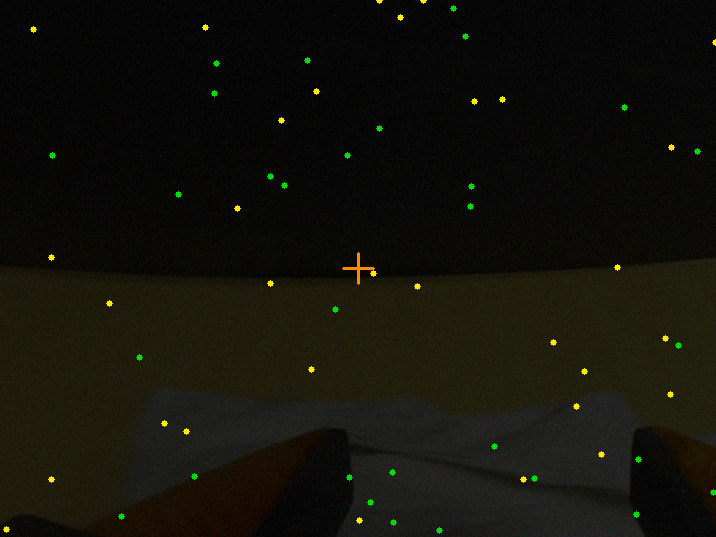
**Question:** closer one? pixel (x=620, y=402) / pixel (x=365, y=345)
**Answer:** Pixel (x=620, y=402)

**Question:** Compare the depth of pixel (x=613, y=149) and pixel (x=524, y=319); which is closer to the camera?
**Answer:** Pixel (x=613, y=149)

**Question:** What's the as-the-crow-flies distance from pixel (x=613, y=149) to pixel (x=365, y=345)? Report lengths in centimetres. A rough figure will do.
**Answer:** Around 22 centimetres

